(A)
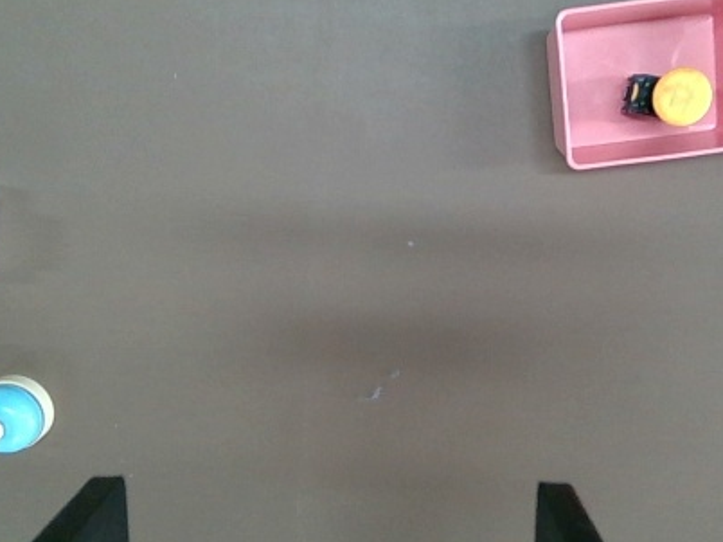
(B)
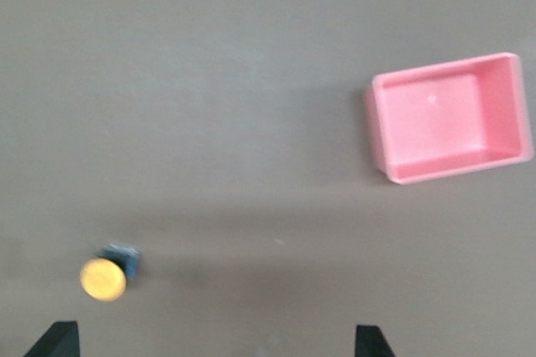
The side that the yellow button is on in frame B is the left.
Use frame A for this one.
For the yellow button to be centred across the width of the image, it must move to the left.
